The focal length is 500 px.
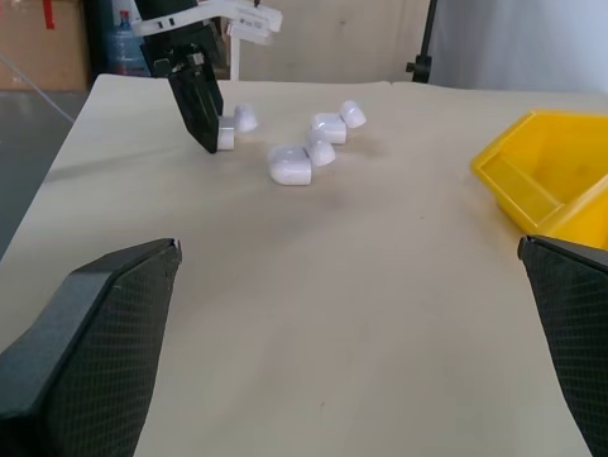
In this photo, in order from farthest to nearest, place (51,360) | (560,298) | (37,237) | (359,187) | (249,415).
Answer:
(359,187) > (37,237) > (249,415) > (560,298) > (51,360)

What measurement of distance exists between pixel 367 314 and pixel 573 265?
20.8 centimetres

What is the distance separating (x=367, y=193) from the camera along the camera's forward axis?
42.8 centimetres

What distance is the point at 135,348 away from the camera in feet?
0.257

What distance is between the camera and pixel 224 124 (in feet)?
1.515

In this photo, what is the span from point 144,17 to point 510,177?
313mm

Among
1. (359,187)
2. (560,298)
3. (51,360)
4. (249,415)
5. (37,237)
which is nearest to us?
(51,360)

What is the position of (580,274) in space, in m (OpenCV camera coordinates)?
(0.045, 0.007, 0.079)

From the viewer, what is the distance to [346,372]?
9.66 inches

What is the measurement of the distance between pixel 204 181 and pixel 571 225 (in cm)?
27.8

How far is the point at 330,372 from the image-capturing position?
0.245m

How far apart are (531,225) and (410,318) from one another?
0.115 metres

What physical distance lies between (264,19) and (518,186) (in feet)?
0.769

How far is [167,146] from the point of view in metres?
0.475

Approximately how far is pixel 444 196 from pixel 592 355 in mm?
369

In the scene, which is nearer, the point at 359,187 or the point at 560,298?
the point at 560,298

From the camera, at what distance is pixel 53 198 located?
366 mm

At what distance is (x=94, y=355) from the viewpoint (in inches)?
2.60

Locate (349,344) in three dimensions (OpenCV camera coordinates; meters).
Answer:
(0.024, 0.061, 0.262)

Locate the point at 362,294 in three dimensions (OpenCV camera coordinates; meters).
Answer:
(0.035, 0.039, 0.301)

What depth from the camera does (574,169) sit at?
0.423 metres

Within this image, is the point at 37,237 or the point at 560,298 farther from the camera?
the point at 37,237

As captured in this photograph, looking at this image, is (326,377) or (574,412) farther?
(326,377)
